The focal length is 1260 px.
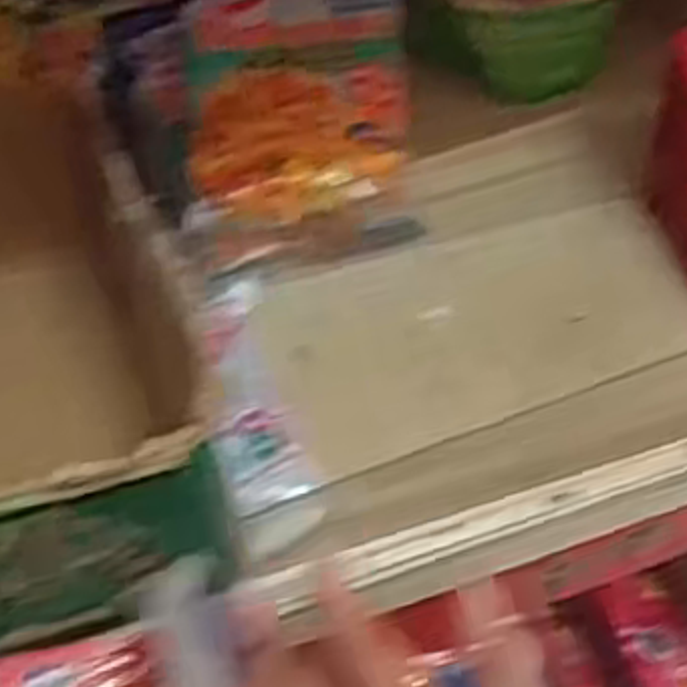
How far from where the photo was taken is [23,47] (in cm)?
56.0

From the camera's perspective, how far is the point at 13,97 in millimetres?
561

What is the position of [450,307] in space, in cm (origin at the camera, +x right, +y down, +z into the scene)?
(4.4, -1.5, 51.3)

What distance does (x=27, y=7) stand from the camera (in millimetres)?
564

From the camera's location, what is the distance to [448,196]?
0.554 m

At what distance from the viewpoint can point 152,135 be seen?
53.5cm

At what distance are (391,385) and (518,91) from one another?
0.609 ft

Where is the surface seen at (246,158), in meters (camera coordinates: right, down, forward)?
(-0.039, -0.075, 0.517)

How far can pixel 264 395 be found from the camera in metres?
0.465

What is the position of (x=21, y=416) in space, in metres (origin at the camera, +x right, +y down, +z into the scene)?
(-0.118, 0.027, 0.475)

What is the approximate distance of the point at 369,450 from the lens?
45.7 centimetres

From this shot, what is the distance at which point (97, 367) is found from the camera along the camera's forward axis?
48.1 centimetres

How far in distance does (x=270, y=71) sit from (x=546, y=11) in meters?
0.126

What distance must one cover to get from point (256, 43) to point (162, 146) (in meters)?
0.061

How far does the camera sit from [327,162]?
519 mm

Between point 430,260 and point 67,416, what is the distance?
163 millimetres
